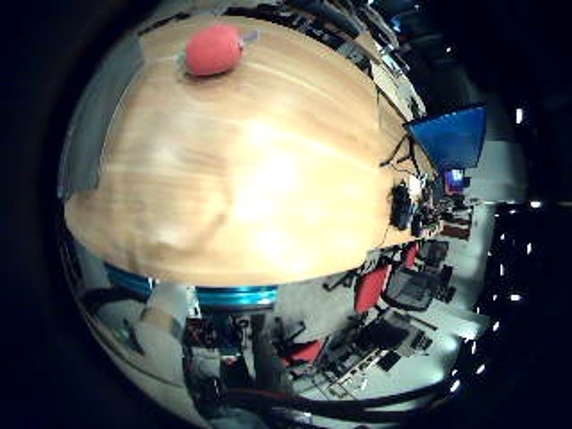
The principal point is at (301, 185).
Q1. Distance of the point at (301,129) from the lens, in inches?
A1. 10.8 inches

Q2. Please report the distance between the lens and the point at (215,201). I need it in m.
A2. 0.207 meters

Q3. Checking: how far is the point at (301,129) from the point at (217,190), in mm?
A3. 209 millimeters

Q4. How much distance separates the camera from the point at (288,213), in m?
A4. 0.269 meters

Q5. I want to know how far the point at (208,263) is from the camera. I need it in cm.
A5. 20.0 centimeters

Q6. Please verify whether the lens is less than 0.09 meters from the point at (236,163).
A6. no

